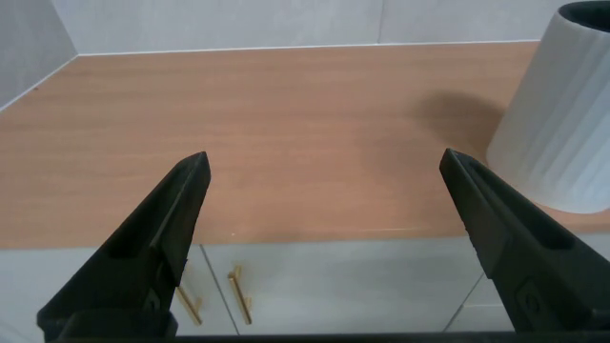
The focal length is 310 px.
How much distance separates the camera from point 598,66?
0.292 m

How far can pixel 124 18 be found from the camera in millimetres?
733

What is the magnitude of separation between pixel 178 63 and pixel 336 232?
603 mm

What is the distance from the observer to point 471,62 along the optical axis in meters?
0.726

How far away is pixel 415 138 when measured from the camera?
19.41 inches

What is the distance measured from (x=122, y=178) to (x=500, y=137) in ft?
1.716

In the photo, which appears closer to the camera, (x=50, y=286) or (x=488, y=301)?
(x=50, y=286)

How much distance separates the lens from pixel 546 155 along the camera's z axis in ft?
1.172

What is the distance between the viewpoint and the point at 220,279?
421mm

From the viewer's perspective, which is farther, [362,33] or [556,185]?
[362,33]

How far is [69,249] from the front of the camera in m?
0.343

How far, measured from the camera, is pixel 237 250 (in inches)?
14.48

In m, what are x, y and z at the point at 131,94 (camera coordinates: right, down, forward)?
(-0.346, -0.160, 0.617)

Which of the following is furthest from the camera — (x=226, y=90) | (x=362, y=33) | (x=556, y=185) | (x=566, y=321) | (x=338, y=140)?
(x=362, y=33)

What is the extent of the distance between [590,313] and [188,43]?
87.7 centimetres

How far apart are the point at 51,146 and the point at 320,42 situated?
2.025 ft

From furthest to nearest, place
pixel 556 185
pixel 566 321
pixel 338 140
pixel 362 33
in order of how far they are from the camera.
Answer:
pixel 362 33 → pixel 338 140 → pixel 556 185 → pixel 566 321

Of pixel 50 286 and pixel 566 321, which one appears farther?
pixel 50 286

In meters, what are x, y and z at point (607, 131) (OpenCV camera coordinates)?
(0.306, -0.043, 0.310)

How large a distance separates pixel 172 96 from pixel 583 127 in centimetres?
62.8

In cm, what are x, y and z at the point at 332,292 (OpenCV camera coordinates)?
(4.2, 17.6, 46.7)

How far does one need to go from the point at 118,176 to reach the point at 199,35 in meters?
0.486

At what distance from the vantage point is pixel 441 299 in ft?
1.689
